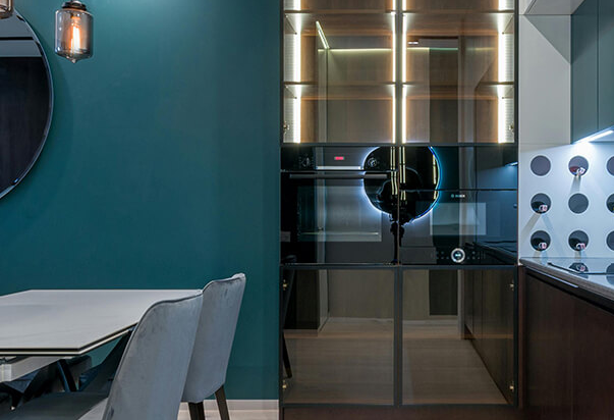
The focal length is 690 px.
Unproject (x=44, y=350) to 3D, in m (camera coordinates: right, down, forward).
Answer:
(-0.73, 0.39, 2.04)

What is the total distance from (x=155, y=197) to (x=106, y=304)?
112 centimetres

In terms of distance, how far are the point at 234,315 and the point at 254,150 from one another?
122 cm

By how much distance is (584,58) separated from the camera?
3134 millimetres

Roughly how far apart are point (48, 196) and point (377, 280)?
1951 millimetres

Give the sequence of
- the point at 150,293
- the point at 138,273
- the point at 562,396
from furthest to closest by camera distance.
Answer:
the point at 138,273 > the point at 150,293 > the point at 562,396

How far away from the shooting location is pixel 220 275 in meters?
3.98

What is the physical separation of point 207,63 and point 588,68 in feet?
6.75

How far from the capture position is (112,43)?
4025 millimetres

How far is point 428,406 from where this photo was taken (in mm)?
3424

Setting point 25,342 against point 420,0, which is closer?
point 25,342

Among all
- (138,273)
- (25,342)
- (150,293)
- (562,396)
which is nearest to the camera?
(25,342)

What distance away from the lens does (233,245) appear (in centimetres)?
396

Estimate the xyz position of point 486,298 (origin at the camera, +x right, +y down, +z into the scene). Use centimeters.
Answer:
(91, 45, 343)

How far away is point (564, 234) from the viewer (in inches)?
133

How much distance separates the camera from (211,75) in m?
3.97

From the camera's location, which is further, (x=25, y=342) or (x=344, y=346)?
(x=344, y=346)

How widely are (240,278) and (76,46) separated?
1243 millimetres

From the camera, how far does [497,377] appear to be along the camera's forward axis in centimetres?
341

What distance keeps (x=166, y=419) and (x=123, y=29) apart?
8.16ft

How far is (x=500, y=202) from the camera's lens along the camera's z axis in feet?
11.3

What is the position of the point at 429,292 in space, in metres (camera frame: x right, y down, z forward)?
(0.62, 0.41, 3.45)

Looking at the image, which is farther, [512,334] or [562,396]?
[512,334]
